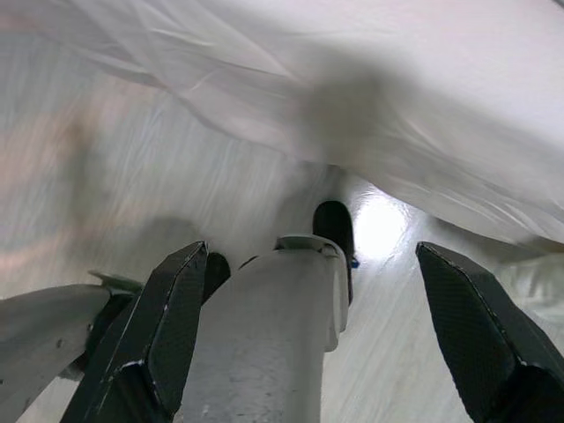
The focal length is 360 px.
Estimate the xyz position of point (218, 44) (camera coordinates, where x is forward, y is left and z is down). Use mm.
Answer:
(217, 39, -99)

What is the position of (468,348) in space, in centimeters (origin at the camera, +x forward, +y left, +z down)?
(8.2, -4.3, 3.3)

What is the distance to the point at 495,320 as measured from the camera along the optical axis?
7.3cm

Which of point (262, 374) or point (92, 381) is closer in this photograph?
point (92, 381)

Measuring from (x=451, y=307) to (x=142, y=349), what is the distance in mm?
74

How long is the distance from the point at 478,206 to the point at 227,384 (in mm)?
286

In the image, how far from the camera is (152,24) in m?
0.23

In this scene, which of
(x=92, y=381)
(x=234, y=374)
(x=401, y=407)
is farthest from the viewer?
(x=401, y=407)

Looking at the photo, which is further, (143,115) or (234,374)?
(143,115)

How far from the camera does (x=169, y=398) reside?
0.248 feet

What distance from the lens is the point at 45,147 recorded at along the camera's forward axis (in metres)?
0.73

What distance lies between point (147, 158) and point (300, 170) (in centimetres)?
30.2

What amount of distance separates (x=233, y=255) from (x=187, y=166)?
191 mm

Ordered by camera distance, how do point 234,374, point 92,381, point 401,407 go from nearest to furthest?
1. point 92,381
2. point 234,374
3. point 401,407

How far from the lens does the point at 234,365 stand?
0.441 feet

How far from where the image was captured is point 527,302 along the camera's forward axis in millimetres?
412

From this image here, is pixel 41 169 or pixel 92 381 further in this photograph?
pixel 41 169

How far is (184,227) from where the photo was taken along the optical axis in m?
0.69

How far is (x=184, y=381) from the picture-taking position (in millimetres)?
85

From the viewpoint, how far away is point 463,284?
0.08 metres

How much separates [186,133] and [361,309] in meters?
0.46

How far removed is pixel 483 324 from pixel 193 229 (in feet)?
2.13

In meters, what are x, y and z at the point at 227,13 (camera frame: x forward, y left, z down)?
(0.190, 0.029, -0.103)
